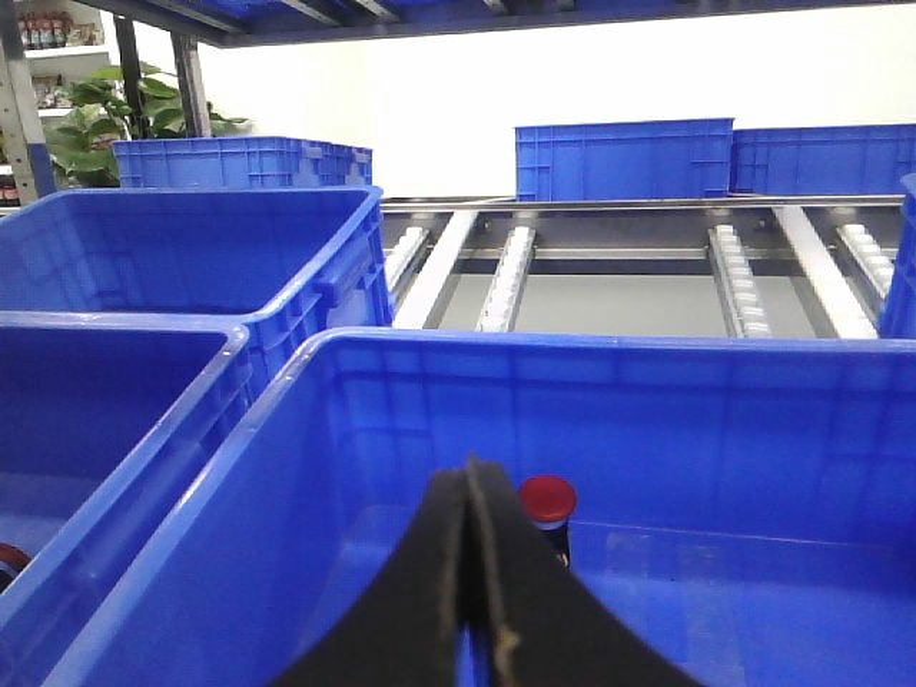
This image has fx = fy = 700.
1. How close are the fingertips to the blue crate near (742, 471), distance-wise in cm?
40.3 centimetres
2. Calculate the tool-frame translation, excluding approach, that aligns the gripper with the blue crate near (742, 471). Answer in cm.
right 19.0 centimetres; down 18.3 centimetres
